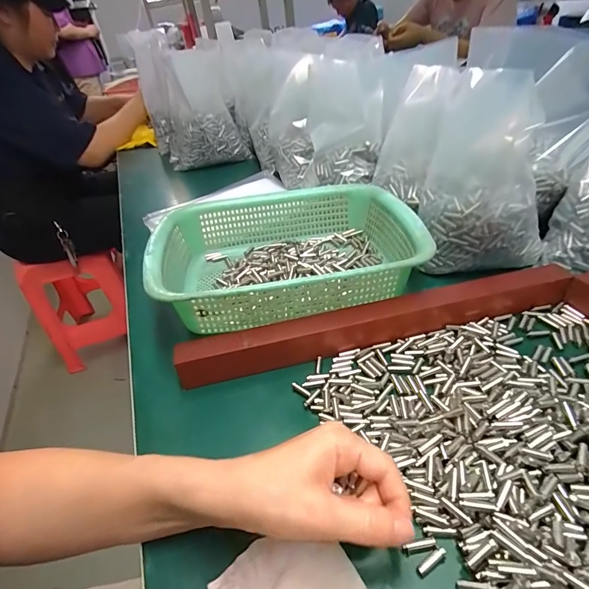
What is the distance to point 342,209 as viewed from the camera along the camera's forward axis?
1.738 ft

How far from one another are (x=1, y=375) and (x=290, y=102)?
1.452 meters

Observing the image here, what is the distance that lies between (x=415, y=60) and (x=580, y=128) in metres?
0.223

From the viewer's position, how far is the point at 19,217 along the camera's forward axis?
42.80 inches

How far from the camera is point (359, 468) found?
0.222 m

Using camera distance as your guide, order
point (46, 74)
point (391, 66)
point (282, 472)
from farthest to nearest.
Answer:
point (46, 74) → point (391, 66) → point (282, 472)

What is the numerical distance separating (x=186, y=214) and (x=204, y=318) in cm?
19.5

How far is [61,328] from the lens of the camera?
1350 mm

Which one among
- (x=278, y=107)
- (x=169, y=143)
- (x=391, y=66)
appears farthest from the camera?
(x=169, y=143)

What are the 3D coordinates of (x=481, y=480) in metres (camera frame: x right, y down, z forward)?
(0.128, 0.127, 0.253)

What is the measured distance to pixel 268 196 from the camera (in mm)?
514

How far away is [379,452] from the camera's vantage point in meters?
0.223

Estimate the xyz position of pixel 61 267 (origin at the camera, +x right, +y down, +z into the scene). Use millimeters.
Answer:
(-778, -90, 1234)

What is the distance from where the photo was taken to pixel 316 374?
1.143 feet

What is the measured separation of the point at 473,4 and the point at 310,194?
1214 millimetres

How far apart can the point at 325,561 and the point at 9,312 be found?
147.8cm

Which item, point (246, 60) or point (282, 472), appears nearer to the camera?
point (282, 472)

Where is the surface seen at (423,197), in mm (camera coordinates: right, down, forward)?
(150, -112, 428)

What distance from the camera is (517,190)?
0.391 meters

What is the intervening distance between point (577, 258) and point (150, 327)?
0.497 metres

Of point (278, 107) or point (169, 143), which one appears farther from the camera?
point (169, 143)

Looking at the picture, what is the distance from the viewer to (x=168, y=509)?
0.228 m

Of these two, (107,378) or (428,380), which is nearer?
(428,380)
